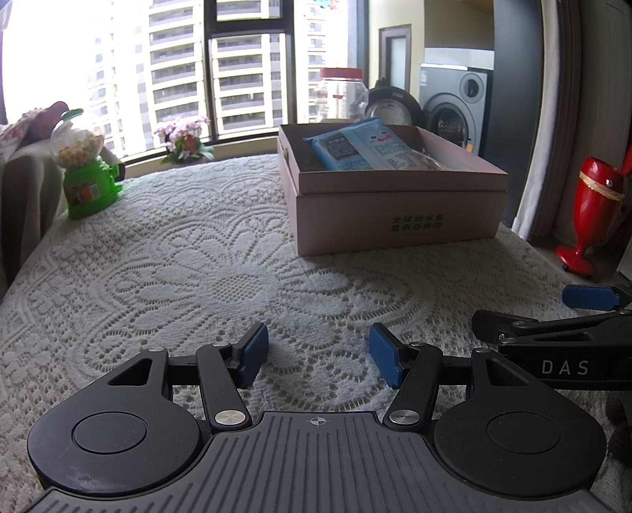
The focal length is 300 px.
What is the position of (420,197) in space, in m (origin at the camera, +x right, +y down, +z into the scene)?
(0.081, -0.050, 0.216)

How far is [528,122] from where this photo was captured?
102.9cm

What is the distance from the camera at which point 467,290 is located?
0.641 feet

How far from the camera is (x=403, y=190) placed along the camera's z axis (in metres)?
0.21

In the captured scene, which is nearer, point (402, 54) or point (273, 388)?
point (273, 388)

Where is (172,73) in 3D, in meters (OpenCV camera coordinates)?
(-1.144, -1.490, 1.803)

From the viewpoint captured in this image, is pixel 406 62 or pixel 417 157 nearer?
pixel 417 157

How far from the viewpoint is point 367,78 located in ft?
7.24

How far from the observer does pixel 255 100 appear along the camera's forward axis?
2158 millimetres

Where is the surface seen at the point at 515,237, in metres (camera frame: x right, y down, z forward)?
(0.206, -0.024, 0.256)

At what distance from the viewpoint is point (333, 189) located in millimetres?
203

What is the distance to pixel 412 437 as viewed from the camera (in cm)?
5.4

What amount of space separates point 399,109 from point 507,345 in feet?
6.47

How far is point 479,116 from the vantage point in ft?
4.29

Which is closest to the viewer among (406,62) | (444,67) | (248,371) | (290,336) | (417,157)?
(248,371)

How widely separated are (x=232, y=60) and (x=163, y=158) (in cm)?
95.7

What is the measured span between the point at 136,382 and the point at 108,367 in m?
0.10

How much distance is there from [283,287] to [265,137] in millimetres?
2311

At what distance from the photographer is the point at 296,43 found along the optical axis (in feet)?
6.44

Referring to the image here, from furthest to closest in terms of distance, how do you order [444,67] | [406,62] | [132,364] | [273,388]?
[406,62] > [444,67] > [273,388] > [132,364]

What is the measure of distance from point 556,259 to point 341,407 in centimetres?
146.8

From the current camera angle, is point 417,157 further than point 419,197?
Yes

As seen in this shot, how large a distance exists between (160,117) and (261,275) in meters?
2.44
